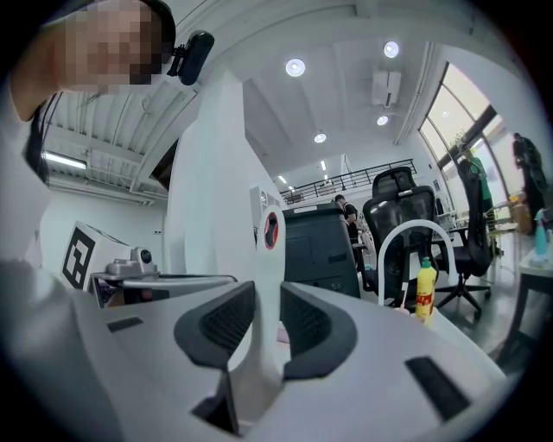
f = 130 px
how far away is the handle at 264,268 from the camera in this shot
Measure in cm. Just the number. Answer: 10.4
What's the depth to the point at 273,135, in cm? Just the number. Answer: 466.0
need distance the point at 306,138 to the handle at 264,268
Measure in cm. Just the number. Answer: 604.1
